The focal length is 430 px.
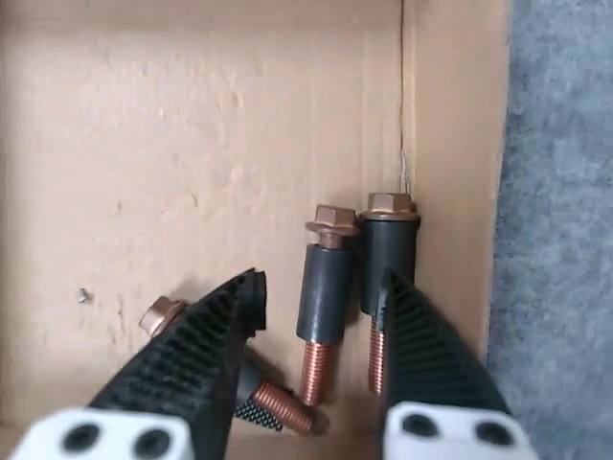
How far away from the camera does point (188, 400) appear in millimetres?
85

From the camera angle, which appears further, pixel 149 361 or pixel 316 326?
pixel 316 326

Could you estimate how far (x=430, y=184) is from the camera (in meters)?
0.153

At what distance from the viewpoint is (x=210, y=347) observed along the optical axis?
0.330 feet

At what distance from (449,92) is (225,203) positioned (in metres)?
0.088

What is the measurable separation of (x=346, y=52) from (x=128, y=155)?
90mm

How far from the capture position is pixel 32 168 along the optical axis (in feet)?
0.550

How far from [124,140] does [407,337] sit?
0.126m

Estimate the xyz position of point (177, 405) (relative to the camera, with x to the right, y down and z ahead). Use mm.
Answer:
(-23, 35, 84)

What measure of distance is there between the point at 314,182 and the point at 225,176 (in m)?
0.034

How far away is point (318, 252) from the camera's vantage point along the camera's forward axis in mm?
158

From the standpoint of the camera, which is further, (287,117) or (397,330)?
(287,117)

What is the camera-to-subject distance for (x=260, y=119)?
0.163m

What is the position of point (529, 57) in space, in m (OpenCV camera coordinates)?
(0.082, -0.060, 0.156)

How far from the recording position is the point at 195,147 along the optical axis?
16.5 cm

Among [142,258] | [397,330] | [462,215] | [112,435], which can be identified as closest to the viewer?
[112,435]

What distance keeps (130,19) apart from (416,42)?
10.6cm

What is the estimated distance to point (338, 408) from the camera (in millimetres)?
174

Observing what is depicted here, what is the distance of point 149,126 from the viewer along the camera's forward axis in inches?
6.50

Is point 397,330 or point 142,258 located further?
point 142,258

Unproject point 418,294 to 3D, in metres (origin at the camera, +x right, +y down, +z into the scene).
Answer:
(0.032, 0.019, 0.120)

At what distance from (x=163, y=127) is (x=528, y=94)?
134mm

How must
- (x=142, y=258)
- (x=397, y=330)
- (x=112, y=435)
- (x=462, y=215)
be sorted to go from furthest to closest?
1. (x=142, y=258)
2. (x=462, y=215)
3. (x=397, y=330)
4. (x=112, y=435)
